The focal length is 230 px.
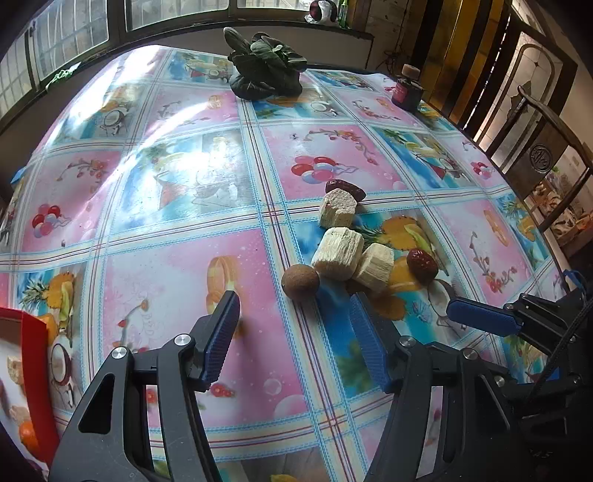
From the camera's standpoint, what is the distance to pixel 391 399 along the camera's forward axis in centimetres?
10.6

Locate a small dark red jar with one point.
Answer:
[406, 91]

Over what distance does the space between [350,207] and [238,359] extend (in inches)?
4.87

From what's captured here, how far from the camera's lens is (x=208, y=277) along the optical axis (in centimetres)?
13.8

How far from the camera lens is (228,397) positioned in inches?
3.95

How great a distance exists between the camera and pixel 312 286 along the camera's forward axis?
12.6 centimetres

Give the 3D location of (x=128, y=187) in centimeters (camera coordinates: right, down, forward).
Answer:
(-16.1, -5.3, 17.4)

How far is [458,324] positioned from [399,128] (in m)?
0.291

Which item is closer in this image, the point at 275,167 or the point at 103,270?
the point at 103,270

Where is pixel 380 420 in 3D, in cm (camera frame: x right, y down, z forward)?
(5.1, 10.6, 9.8)

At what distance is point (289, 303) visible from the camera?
135 millimetres

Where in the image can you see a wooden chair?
(537, 148)

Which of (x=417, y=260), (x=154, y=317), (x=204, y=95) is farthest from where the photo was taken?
(x=204, y=95)

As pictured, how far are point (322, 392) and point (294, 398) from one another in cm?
1.6

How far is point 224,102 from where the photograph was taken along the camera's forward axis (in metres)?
0.280

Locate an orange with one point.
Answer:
[28, 432]

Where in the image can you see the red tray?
(35, 356)

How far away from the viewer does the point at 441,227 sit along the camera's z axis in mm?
187

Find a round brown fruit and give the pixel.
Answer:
[300,283]

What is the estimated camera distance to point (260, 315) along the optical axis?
129 mm

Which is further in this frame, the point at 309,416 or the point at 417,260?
the point at 417,260
